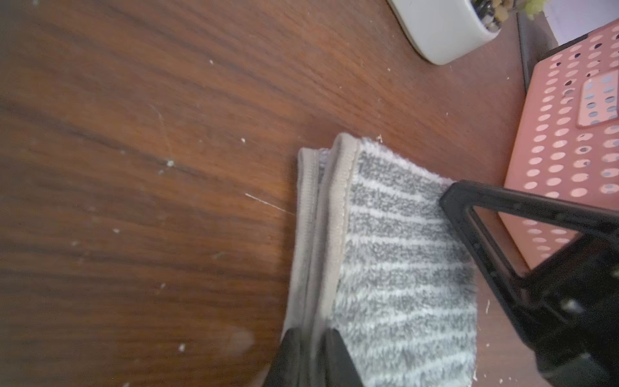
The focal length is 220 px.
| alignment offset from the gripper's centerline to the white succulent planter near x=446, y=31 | right 4 inches / up 5 inches |
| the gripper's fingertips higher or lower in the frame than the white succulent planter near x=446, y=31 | lower |
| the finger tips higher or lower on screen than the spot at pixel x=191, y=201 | lower |
